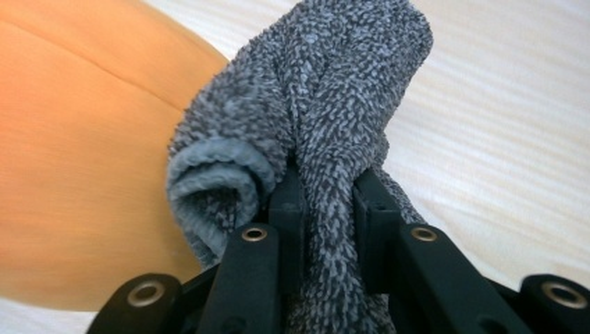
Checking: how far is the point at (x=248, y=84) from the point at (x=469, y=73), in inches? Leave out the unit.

7.9

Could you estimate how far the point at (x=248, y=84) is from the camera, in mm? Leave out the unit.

95

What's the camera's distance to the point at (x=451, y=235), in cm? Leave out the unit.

17.8

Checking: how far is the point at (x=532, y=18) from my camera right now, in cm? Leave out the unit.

25.6

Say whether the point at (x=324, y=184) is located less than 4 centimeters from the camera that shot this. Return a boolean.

False

